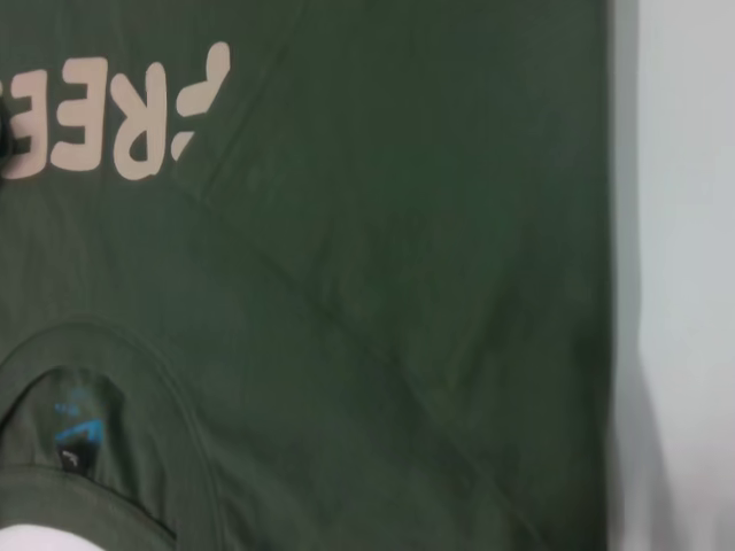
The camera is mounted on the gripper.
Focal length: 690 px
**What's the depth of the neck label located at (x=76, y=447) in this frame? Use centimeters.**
approximately 31.9 centimeters

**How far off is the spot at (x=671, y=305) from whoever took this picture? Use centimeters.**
approximately 20.2 centimeters

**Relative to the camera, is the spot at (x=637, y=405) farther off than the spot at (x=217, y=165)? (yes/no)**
no

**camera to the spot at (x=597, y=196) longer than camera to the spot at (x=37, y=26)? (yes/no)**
no

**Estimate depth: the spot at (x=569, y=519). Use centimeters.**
approximately 21.1 centimeters

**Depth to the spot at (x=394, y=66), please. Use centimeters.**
approximately 24.8 centimeters

